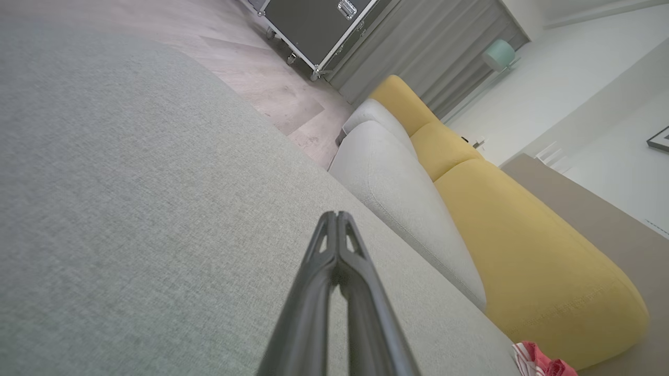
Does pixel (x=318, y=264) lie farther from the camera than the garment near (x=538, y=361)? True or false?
false
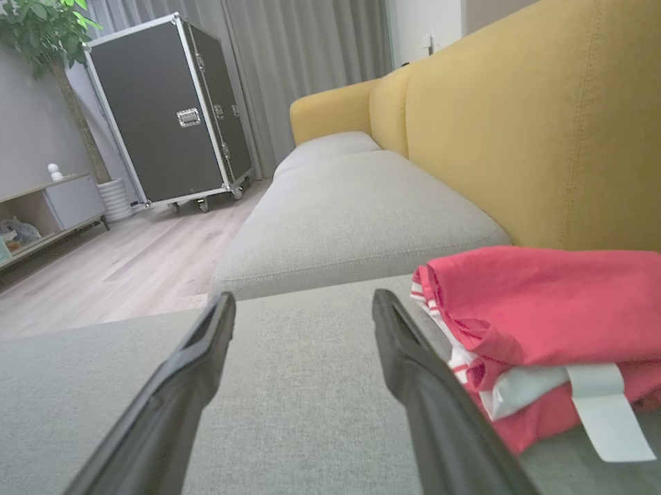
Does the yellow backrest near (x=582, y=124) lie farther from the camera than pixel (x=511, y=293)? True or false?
true
